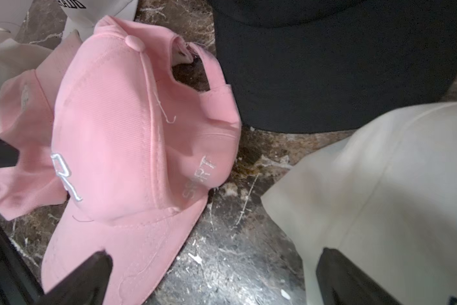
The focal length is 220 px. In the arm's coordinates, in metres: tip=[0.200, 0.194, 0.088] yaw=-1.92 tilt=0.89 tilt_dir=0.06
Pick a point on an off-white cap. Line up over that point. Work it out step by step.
Off-white cap: pixel (410, 196)
Spot straight below the gripper: (263, 243)
Offset right in the picture: about 0.087 m
Offset up in the picture: about 0.027 m
Picture right, in the arm's axes = (cos(yaw), sin(yaw)) = (cos(-1.92), sin(-1.92)) = (-0.342, -0.940)
Picture up, in the arm's axes = (-sin(yaw), cos(yaw)) = (0.940, -0.342)
Move = offset right * picture right + offset up * picture up = 0.087 * (-0.342, -0.940) + 0.027 * (0.940, -0.342) = (-0.004, -0.091) m
Goal = tip + move = (0.200, 0.194) + (-0.004, -0.091) = (0.196, 0.103) m
Distance to move = sqrt((-0.004)^2 + (-0.091)^2) = 0.091 m
Lined up before moving (within 0.02 m)? 0.091 >= 0.02, so no
